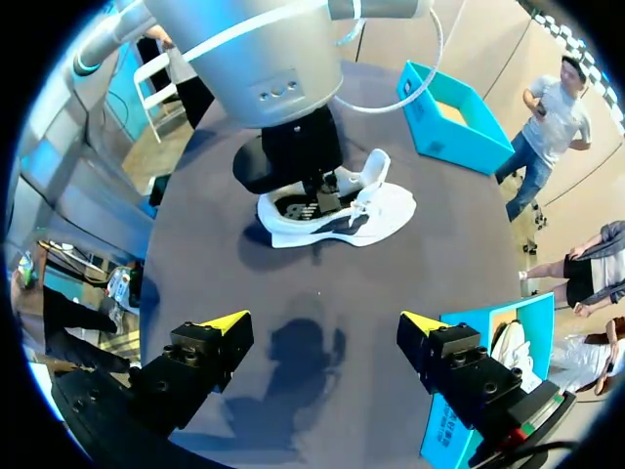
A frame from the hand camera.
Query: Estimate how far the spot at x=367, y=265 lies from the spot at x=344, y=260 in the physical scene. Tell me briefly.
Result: Estimated: 4.5 cm.
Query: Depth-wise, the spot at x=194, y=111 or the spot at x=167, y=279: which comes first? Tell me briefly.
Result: Should be the spot at x=167, y=279.
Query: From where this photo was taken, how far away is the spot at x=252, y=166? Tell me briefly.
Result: 19.1 cm, roughly.
